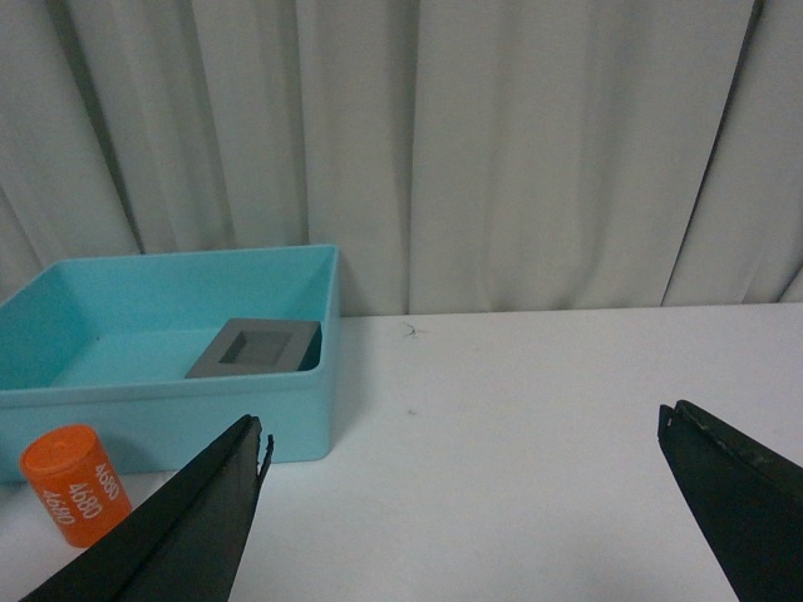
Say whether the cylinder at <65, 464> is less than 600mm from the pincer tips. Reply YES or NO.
YES
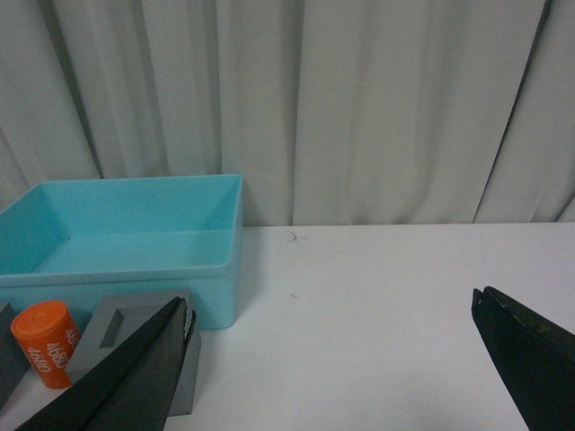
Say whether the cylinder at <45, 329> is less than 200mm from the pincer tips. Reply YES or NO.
NO
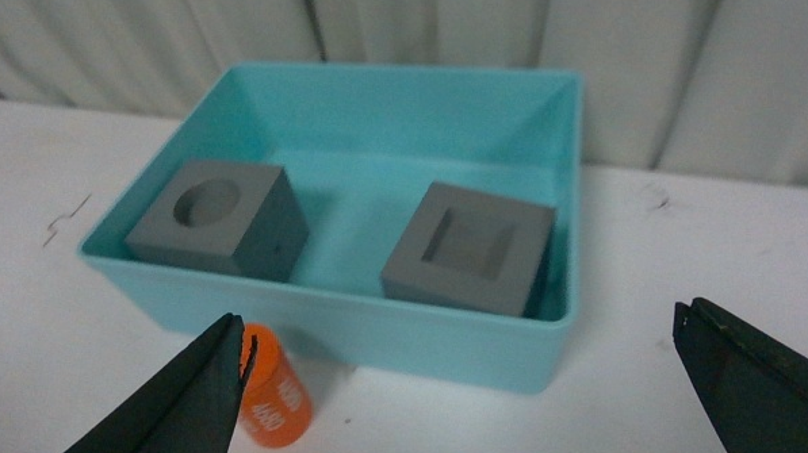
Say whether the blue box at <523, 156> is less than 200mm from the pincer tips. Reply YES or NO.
NO
